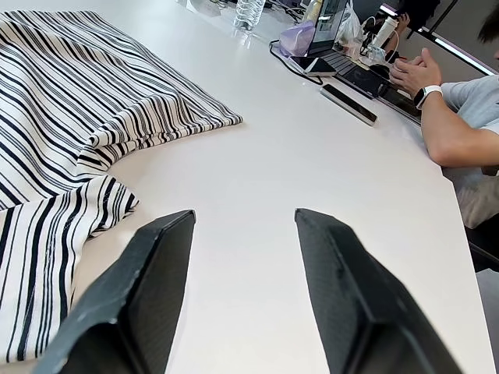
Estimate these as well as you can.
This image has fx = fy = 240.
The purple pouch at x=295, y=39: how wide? Maybe 9.0 cm.
